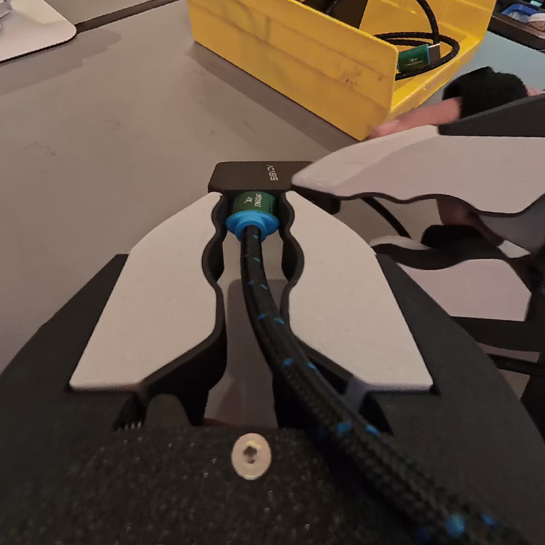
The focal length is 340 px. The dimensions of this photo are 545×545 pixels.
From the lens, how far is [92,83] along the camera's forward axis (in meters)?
0.337

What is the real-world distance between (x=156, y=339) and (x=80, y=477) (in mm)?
26

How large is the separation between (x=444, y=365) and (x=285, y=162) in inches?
4.56

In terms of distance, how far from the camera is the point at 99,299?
8.0 centimetres

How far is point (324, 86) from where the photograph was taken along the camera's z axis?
307 millimetres

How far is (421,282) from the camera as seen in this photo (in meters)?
0.137

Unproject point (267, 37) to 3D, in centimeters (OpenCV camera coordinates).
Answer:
(-0.5, -23.7, 30.7)

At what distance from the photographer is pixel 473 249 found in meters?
0.137

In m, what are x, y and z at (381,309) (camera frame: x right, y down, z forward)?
(0.025, 0.008, 0.081)

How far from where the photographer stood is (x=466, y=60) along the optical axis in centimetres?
35.4

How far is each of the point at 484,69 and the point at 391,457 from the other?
141 millimetres

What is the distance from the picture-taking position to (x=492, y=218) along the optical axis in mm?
147

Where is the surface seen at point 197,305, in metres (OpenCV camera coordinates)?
(-0.017, 0.007, 0.079)

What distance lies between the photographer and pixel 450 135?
111mm

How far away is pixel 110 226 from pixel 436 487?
26.6 cm

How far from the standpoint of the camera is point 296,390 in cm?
6.5

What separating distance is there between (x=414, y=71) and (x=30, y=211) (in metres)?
0.366
